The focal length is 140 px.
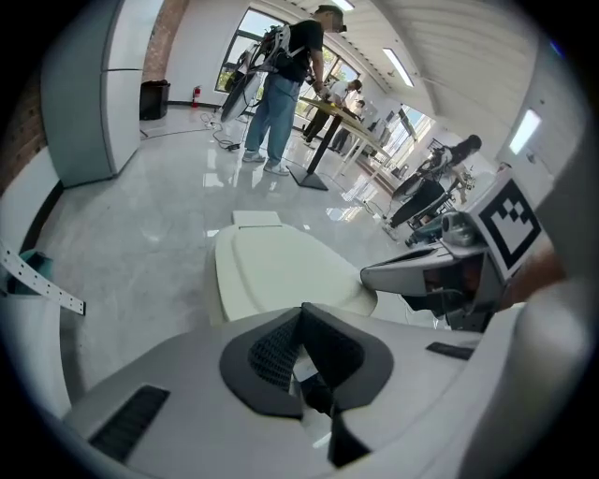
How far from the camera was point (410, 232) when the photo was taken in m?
2.17

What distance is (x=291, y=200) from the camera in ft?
3.54

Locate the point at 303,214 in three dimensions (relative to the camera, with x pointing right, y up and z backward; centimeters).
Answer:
(1.5, 16.6, -103.4)

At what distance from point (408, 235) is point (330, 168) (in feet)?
5.53

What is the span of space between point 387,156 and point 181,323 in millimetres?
3275

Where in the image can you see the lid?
(280, 271)

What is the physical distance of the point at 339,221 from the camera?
1.21m

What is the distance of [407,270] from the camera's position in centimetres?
10.3

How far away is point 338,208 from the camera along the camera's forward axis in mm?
1350

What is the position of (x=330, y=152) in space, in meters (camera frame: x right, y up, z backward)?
(0.732, 2.139, -3.191)

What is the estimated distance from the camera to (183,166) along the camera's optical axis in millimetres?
793

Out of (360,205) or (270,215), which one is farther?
(360,205)

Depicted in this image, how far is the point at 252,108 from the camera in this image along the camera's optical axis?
8.426ft

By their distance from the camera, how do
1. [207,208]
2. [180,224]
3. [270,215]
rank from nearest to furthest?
[270,215] < [180,224] < [207,208]

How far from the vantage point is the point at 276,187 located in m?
1.11

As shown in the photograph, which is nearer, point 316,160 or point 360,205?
point 316,160

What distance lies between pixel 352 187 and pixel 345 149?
8.781 ft

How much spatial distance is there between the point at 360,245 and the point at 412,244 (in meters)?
1.26
